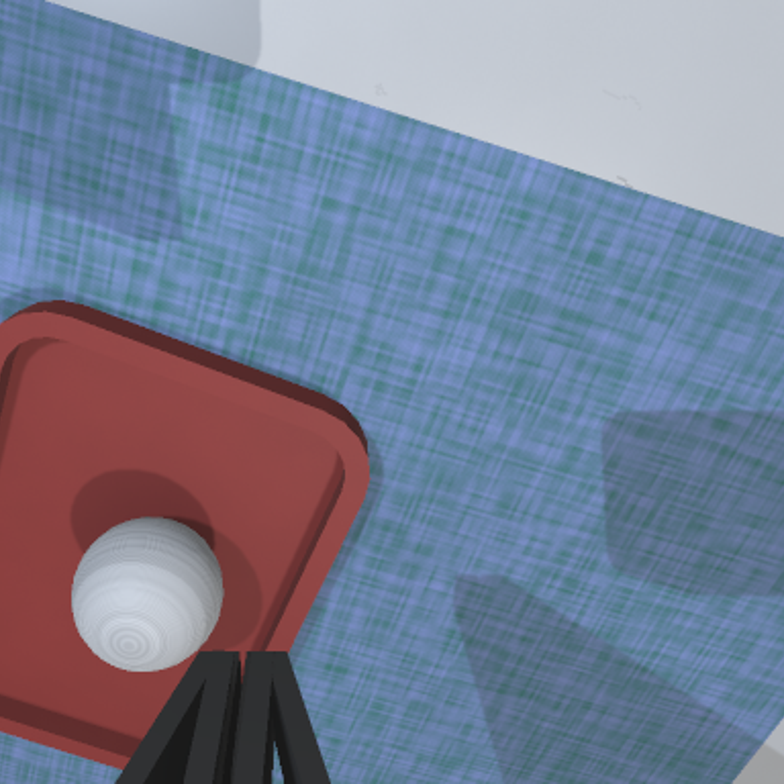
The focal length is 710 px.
What is the surface at (595,41)'s position relative to the fingertips, in the tool frame, in centimeters? Count left and down and forward as positive.
=> -7.3, -7.9, 11.7
How far ahead, along the approach direction, is the tray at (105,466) from the gripper fingers, in centimeters?
=> 11.7
Compute the lateral displacement of the tray from the center of the fingertips. I need it in centimeters. Positive means left.
=> 5.4
would 5.4 centimetres of forward travel leave the gripper short of the surface at (158,464)
Reply YES or NO.
=> YES
What's the distance from the claw tips to the ball, in centimeters?
=> 9.9
Quick check: fingertips to the surface at (266,401), along the approach axis, how far, in centimeters?
=> 10.7
Based on this wrist cam shot, is the surface at (158,464) left of where the TCP is now? Reply YES or NO.
=> YES
